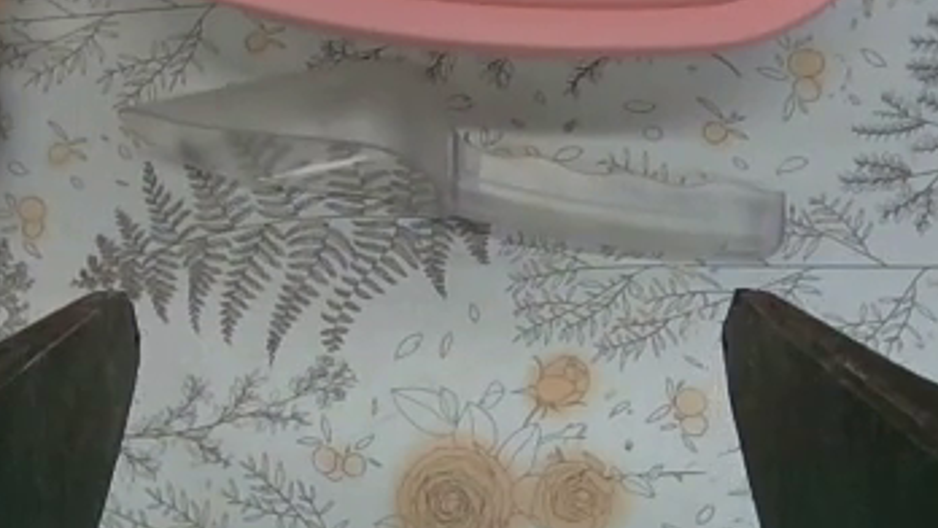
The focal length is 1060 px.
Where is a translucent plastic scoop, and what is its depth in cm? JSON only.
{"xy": [362, 127], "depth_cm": 34.1}
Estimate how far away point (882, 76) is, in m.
0.384
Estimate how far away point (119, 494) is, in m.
0.381
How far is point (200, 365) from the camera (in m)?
0.388
